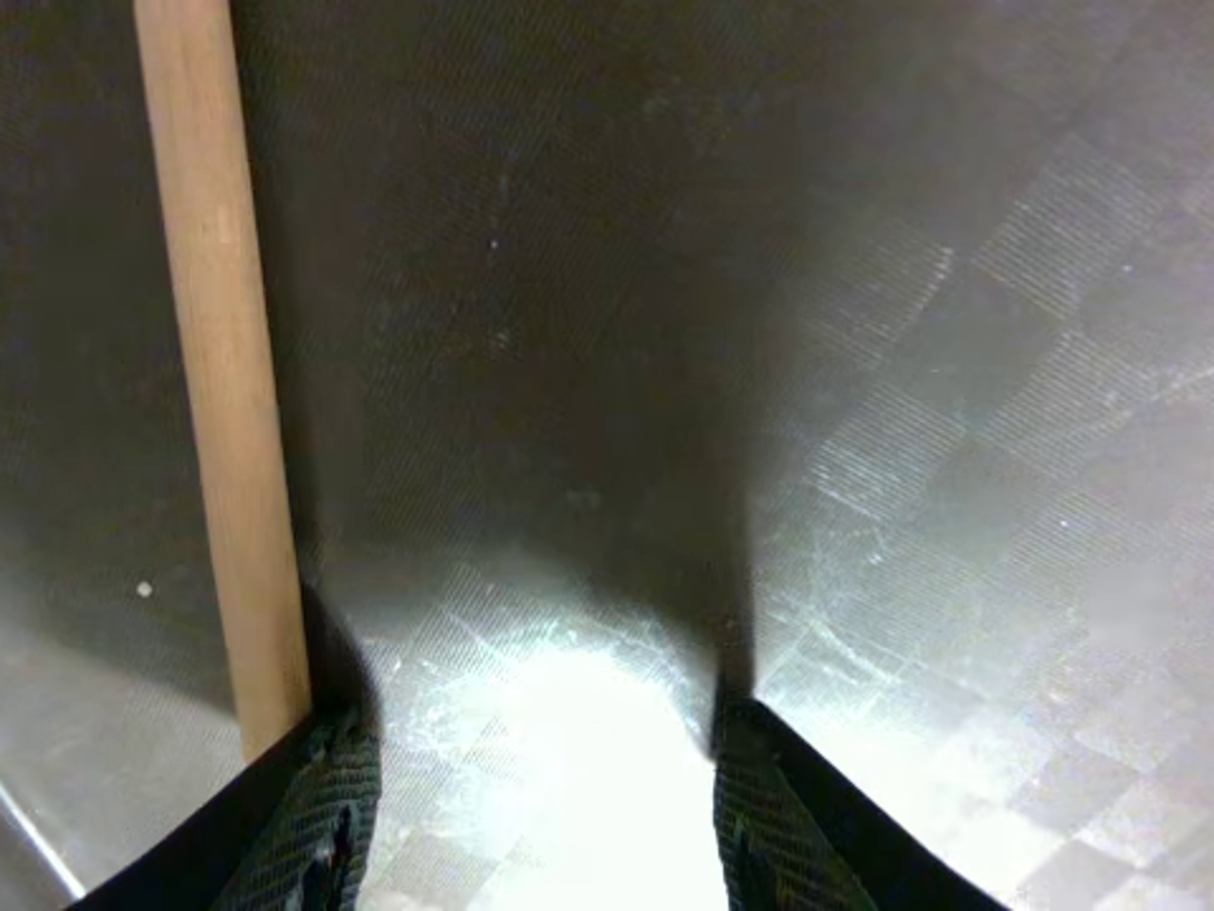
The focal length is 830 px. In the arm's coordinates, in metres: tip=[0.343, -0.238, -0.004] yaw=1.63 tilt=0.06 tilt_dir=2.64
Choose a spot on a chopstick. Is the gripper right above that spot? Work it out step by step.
Chopstick: at (223, 380)
Spot straight below the gripper: (521, 733)
Error right in the picture ≈ -0.027 m
Error up in the picture ≈ 0.045 m
Picture right, in the arm's axes = (cos(yaw), sin(yaw)) = (cos(1.63), sin(1.63)) = (-0.059, 0.998)
Picture up, in the arm's axes = (-sin(yaw), cos(yaw)) = (-0.998, -0.059)
Move = error right · picture right + error up · picture up = -0.027 · (-0.059, 0.998) + 0.045 · (-0.998, -0.059) = (-0.043, -0.030) m
New position = tip + move = (0.343, -0.238) + (-0.043, -0.030) = (0.300, -0.268) m
Length of the move = √((-0.043)² + (-0.030)²) = 0.052 m
Lined up (within 0.02 m)? 0.052 ≥ 0.02, so no
